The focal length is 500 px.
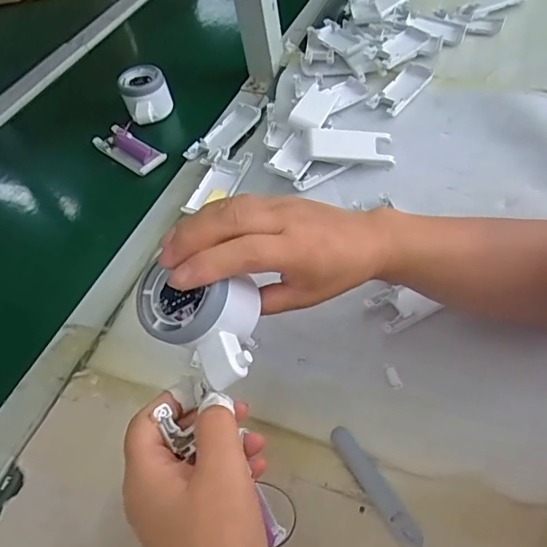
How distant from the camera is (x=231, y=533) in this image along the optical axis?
0.231 metres

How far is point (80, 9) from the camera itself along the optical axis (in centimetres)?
99.6

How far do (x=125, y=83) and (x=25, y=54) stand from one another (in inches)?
20.37

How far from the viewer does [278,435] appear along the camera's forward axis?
390 mm

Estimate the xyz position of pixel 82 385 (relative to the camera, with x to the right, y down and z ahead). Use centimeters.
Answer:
(-16.1, 9.5, 44.2)

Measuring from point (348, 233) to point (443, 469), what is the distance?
18.5cm

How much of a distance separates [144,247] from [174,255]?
26.4 centimetres

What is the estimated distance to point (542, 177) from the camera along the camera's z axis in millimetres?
498

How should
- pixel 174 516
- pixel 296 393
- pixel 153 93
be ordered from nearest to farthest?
1. pixel 174 516
2. pixel 296 393
3. pixel 153 93

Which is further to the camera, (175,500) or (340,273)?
(340,273)

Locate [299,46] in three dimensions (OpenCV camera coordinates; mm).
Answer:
(39, -326, 706)

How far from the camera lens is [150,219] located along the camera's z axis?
557 millimetres

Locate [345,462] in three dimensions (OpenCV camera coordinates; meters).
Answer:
(0.055, 0.141, 0.372)

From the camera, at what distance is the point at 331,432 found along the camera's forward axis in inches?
15.11

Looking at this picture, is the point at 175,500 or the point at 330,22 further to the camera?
the point at 330,22

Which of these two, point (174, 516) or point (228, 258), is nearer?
point (174, 516)

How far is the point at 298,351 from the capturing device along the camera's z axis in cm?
43.1

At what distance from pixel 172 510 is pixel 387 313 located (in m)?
0.258

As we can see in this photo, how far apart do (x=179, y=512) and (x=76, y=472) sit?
0.199 metres

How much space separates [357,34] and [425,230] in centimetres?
44.4

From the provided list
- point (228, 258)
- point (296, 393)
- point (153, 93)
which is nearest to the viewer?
point (228, 258)

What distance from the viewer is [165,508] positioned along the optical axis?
0.779 ft

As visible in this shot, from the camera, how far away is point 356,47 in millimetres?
661
